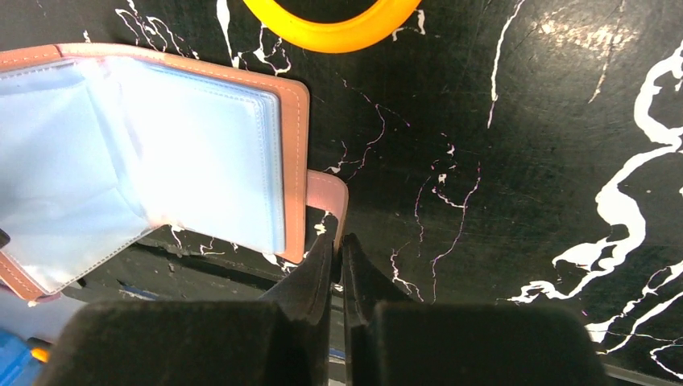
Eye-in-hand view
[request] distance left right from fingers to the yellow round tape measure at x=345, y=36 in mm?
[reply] 3 millimetres to the right.
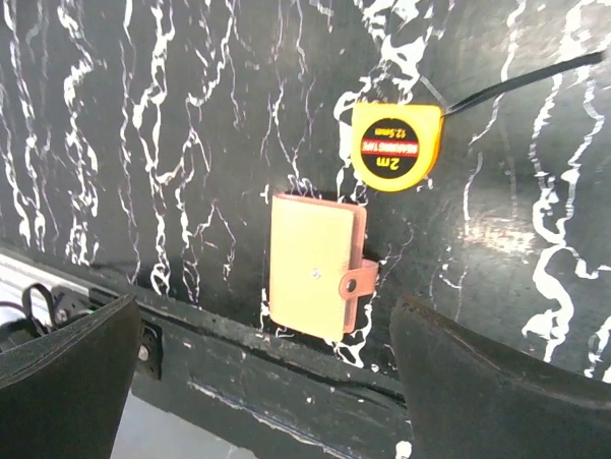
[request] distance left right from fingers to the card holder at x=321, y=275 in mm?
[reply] 42 millimetres to the right.
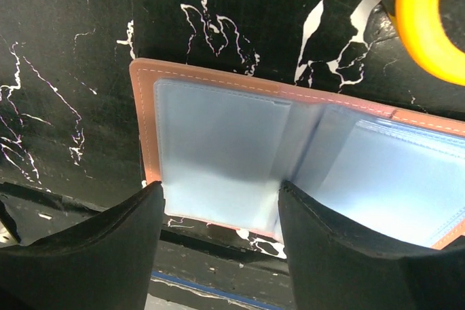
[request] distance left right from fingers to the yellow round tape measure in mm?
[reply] 63 millimetres to the right.
